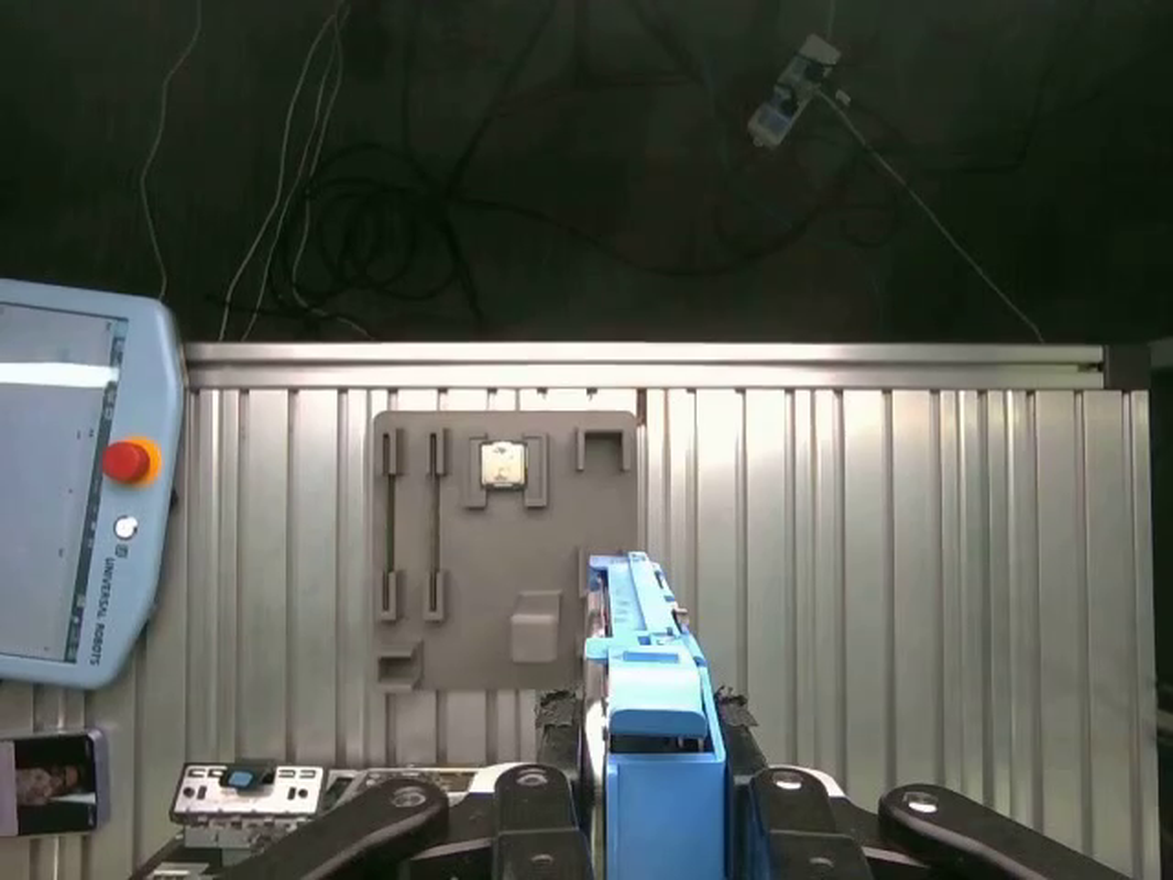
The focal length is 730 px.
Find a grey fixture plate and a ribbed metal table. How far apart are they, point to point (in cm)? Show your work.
Grey fixture plate: pixel (561, 523), depth ≈ 56.7 cm
Ribbed metal table: pixel (880, 550), depth ≈ 58.1 cm
Gap in the image plane ≈ 25.7 cm
Depth gap = 58.1 - 56.7 = 1.4 cm
Straight-line distance = sqrt(gap in the image plane^2 + depth gap^2) = sqrt(25.7^2 + 1.4^2) = 25.7 cm
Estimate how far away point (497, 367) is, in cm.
58.0
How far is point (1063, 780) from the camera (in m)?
0.58
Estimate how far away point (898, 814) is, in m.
0.10
